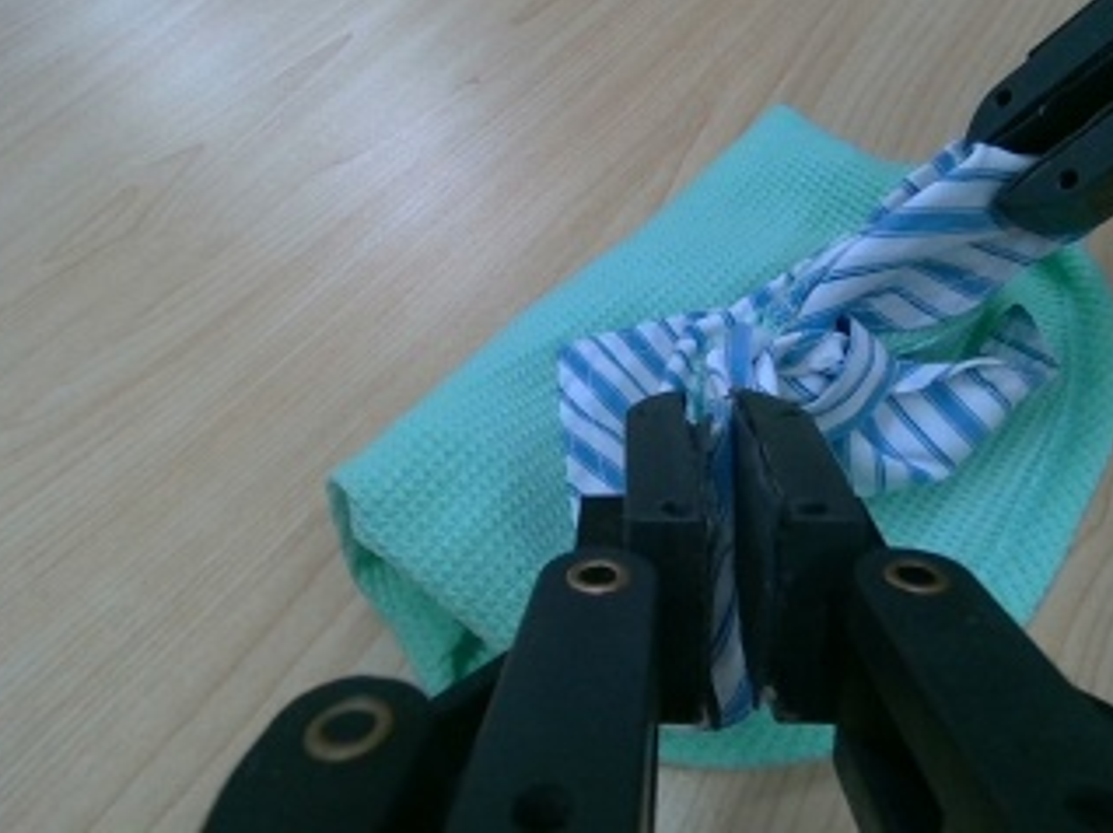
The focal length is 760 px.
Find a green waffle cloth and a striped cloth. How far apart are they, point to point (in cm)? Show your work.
Green waffle cloth: at (449, 495), depth ~ 14.7 cm
Striped cloth: at (894, 285), depth ~ 14.3 cm
Gap in the image plane ~ 9.4 cm
Depth gap = 14.7 - 14.3 = 0.4 cm
Distance = sqrt(gap in the image plane**2 + depth gap**2) = sqrt(9.4**2 + 0.4**2) = 9.4 cm
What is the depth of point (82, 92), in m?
0.280
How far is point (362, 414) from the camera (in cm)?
19.2
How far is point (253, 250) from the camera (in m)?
0.227
